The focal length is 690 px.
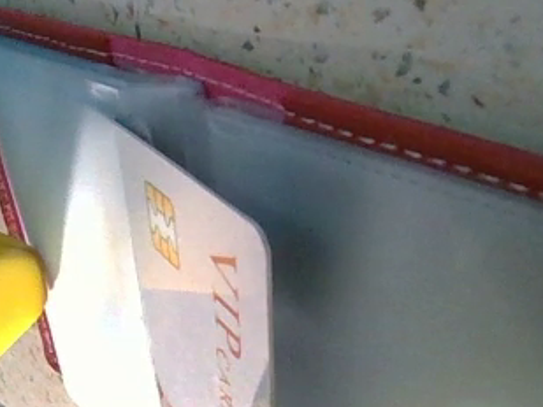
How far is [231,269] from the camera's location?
90 millimetres

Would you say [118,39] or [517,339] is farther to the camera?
[118,39]

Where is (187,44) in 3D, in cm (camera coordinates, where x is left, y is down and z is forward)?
(1.3, -2.4, 10.6)

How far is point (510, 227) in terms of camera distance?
7.1cm

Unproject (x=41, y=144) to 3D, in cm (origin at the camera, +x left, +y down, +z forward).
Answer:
(4.6, -1.2, 13.6)

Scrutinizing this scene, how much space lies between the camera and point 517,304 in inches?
2.89

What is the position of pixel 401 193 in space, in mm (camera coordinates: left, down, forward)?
(-15, -1, 79)

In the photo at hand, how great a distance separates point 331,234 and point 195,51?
0.04 m

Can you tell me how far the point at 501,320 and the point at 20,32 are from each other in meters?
0.11

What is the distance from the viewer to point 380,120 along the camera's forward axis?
80mm

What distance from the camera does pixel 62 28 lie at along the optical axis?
0.415 ft

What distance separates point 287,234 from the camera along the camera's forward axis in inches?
3.79

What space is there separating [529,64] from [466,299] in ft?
0.09

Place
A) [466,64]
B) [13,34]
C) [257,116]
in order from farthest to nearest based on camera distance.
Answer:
[13,34] → [257,116] → [466,64]

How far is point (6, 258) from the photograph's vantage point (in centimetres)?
14.6

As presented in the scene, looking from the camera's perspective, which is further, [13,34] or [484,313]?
[13,34]

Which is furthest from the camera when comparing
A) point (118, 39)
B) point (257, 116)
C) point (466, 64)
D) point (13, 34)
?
point (13, 34)

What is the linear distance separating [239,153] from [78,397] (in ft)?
0.34

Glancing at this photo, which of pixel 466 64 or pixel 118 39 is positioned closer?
pixel 466 64

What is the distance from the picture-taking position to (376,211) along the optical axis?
8.3cm

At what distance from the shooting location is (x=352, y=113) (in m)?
0.08

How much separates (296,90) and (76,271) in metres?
0.08

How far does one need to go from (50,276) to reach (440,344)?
10.3 centimetres
